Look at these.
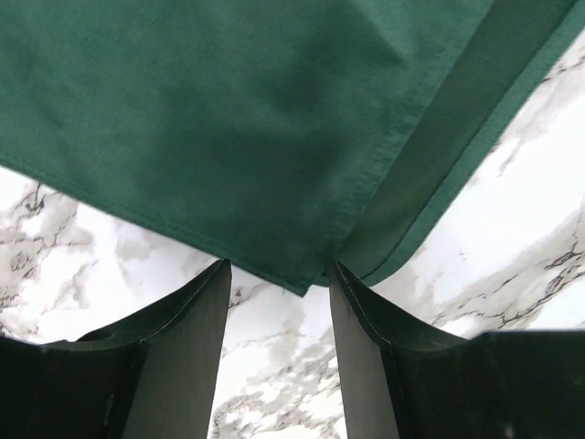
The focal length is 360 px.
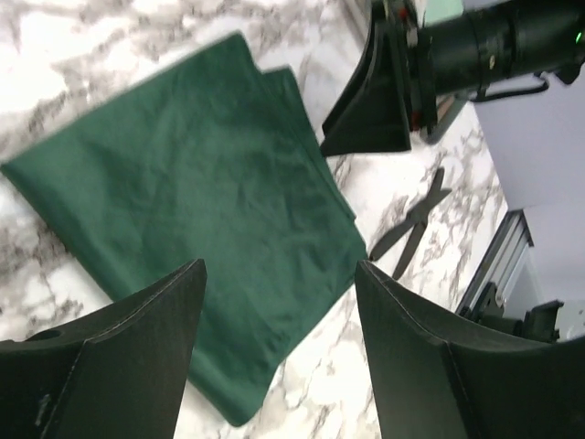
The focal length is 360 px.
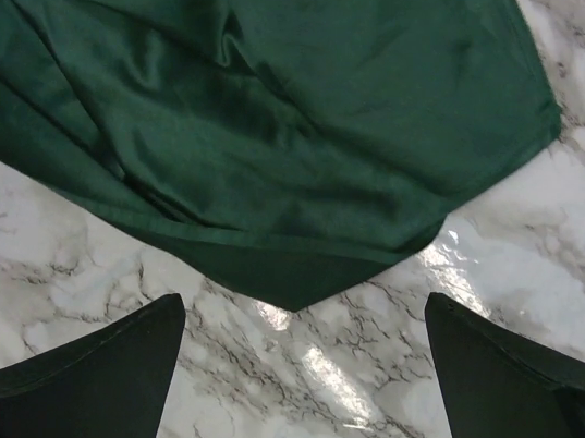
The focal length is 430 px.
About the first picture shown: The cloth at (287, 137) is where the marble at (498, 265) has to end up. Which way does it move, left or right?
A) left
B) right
A)
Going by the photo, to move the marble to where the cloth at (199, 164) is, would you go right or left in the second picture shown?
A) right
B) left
A)
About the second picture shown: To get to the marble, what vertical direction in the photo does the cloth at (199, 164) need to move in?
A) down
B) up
B)
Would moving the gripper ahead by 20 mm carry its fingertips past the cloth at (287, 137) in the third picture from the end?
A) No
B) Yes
A)
